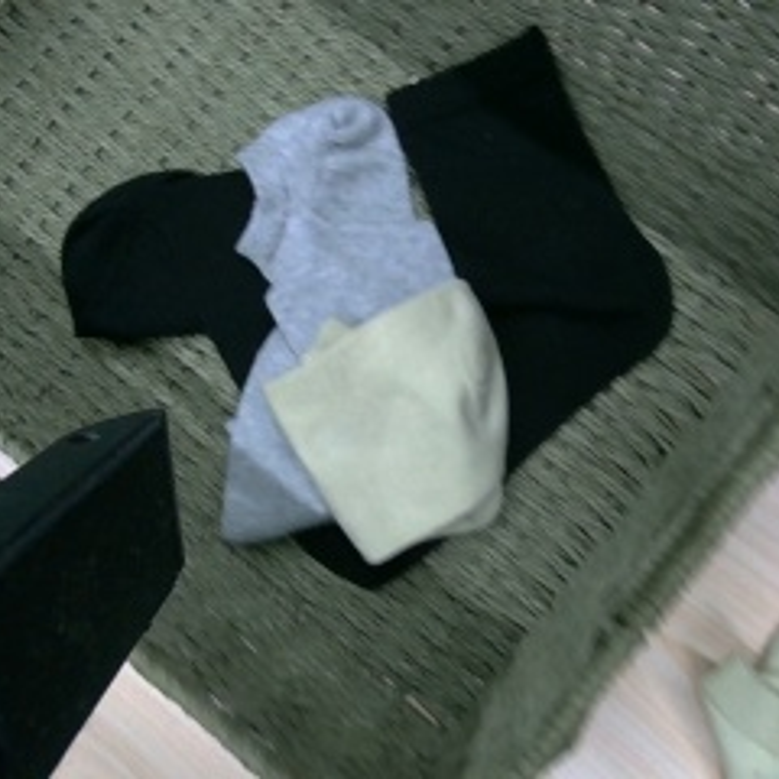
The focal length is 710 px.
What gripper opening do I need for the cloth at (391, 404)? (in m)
0.080
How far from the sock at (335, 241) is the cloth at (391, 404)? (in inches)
2.9
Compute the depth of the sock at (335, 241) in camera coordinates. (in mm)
283
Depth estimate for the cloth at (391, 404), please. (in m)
0.257
